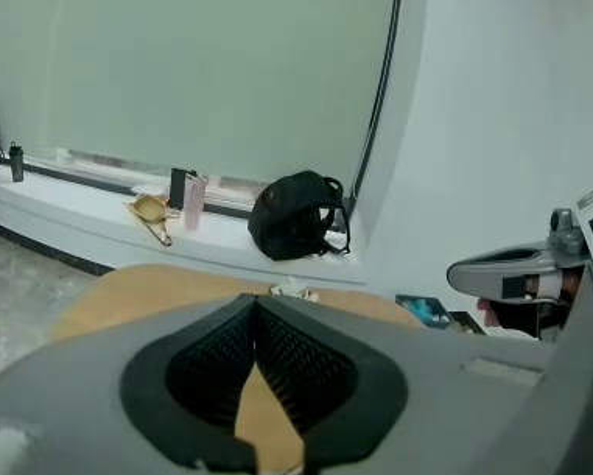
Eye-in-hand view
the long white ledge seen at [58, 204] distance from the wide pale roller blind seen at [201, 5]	118.3 cm
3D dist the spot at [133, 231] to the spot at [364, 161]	114.5 cm
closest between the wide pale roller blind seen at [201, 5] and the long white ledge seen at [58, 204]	The wide pale roller blind
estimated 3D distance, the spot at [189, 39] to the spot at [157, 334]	115.4 cm
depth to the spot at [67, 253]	92.2 cm
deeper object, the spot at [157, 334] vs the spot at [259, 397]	The spot at [259, 397]
